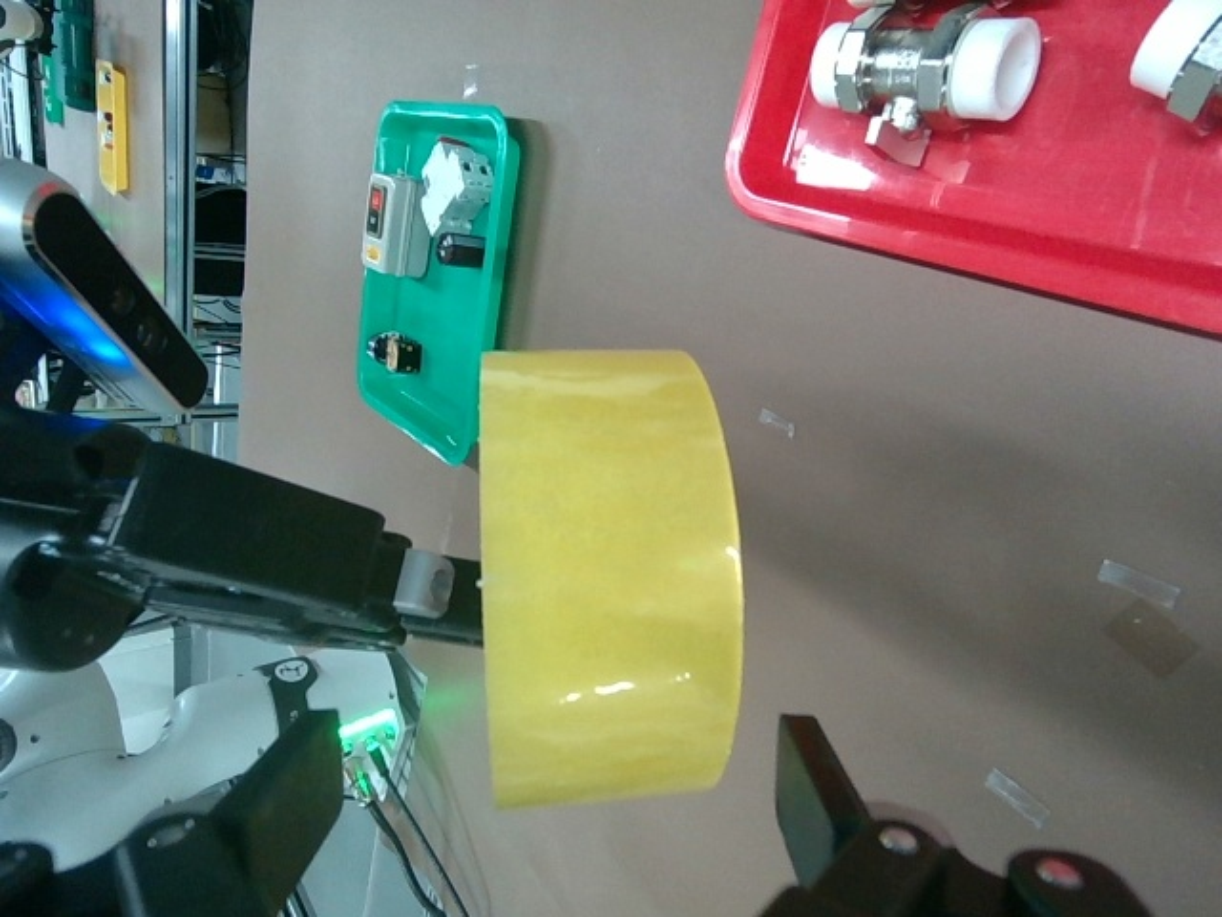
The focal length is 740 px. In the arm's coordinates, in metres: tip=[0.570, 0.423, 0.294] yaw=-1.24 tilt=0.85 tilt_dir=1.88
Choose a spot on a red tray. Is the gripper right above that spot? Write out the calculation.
Red tray: pixel (1083, 199)
Where the gripper would land: (1043, 537)
Error right in the picture ≈ 0.011 m
Error up in the picture ≈ 0.159 m
Picture right, in the arm's axes = (cos(yaw), sin(yaw)) = (cos(-1.24), sin(-1.24)) = (0.325, -0.946)
Picture up, in the arm's axes = (-sin(yaw), cos(yaw)) = (0.946, 0.325)
Move = error right × picture right + error up × picture up = 0.011 × (0.325, -0.946) + 0.159 × (0.946, 0.325) = (0.154, 0.041) m
New position = tip + move = (0.570, 0.423) + (0.154, 0.041) = (0.724, 0.464) m
Length of the move = √(0.154² + 0.041²) = 0.159 m
Lined up (within 0.02 m)? 0.159 ≥ 0.02, so no
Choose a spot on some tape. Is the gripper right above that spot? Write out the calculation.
Tape: pixel (999, 784)
Where the gripper would land: (1043, 537)
Error right in the picture ≈ -0.014 m
Error up in the picture ≈ -0.134 m
Picture right, in the arm's axes = (cos(yaw), sin(yaw)) = (cos(-1.24), sin(-1.24)) = (0.325, -0.946)
Picture up, in the arm's axes = (-sin(yaw), cos(yaw)) = (0.946, 0.325)
Move = error right × picture right + error up × picture up = -0.014 × (0.325, -0.946) + (-0.134) × (0.946, 0.325) = (-0.131, -0.030) m
New position = tip + move = (0.570, 0.423) + (-0.131, -0.030) = (0.439, 0.393) m
Length of the move = √((-0.131)² + (-0.030)²) = 0.134 m
Lined up (within 0.02 m)? 0.134 ≥ 0.02, so no
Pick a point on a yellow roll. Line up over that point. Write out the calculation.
Yellow roll: pixel (608, 516)
Where the gripper would land: (1043, 537)
Error right in the picture ≈ 0.027 m, after correcting for the viewing angle (in raw pixels, the point is left of the landing spot)
Error up in the picture ≈ 0.053 m
Picture right, in the arm's axes = (cos(yaw), sin(yaw)) = (cos(-1.24), sin(-1.24)) = (0.325, -0.946)
Picture up, in the arm's axes = (-sin(yaw), cos(yaw)) = (0.946, 0.325)
Move = error right × picture right + error up × picture up = 0.027 × (0.325, -0.946) + 0.053 × (0.946, 0.325) = (0.059, -0.008) m
New position = tip + move = (0.570, 0.423) + (0.059, -0.008) = (0.629, 0.415) m
Length of the move = √(0.059² + (-0.008)²) = 0.060 m
Lined up already (within 0.02 m)? 0.060 ≥ 0.02, so no
